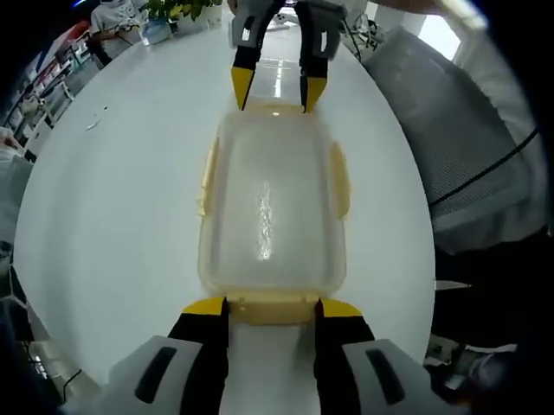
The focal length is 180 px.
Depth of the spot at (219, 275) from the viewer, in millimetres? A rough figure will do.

139 millimetres.

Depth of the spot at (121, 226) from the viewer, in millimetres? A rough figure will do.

150 millimetres.

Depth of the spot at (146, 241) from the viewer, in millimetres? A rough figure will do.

148 millimetres.

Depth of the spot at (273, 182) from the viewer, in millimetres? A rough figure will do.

158 millimetres.

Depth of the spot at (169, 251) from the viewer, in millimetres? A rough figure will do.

147 millimetres.

